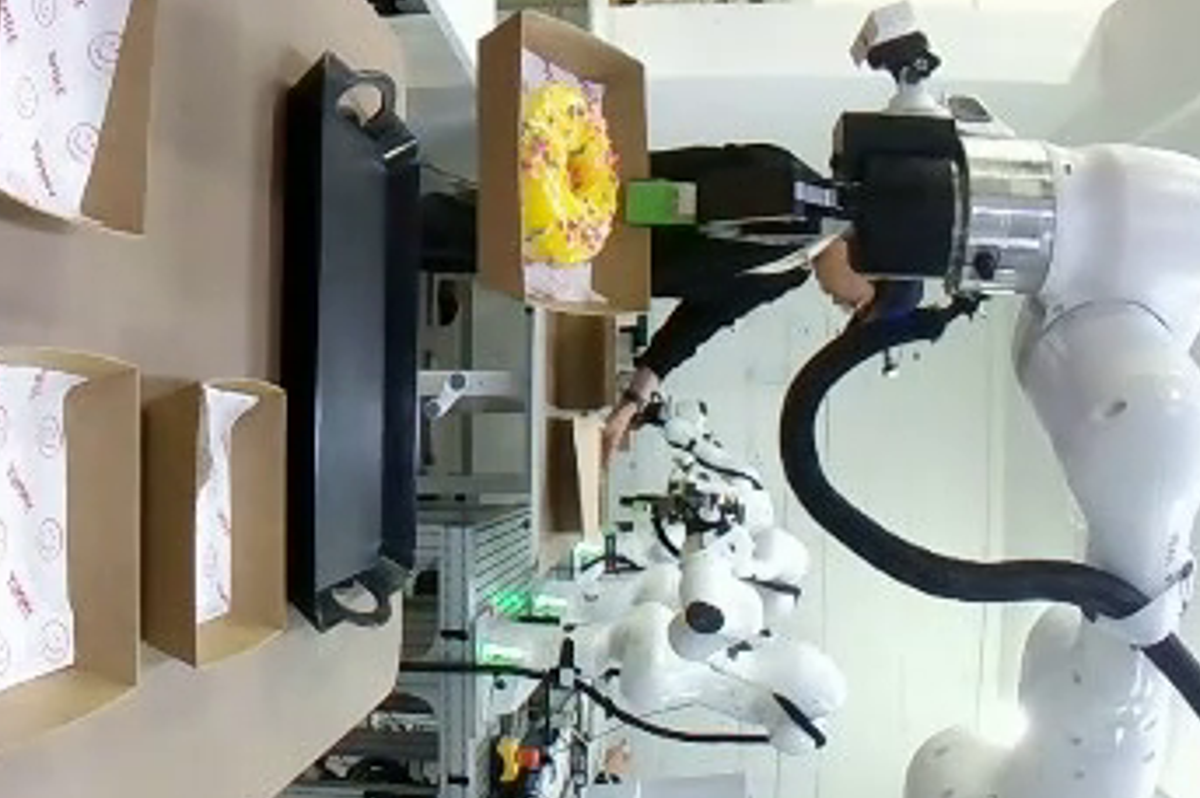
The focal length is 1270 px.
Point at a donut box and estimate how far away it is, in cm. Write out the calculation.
Pixel: (26, 432)
Edges: (27, 348), (27, 740)
Apparent span = 740 - 348 = 392 px
Actual span: about 15.5 cm
Depth = focal length * actual span / apparent span = 1270 * 15.5 / 392 = 50.2 cm
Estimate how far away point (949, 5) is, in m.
4.207
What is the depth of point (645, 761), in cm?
279.3
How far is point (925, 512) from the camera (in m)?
4.620
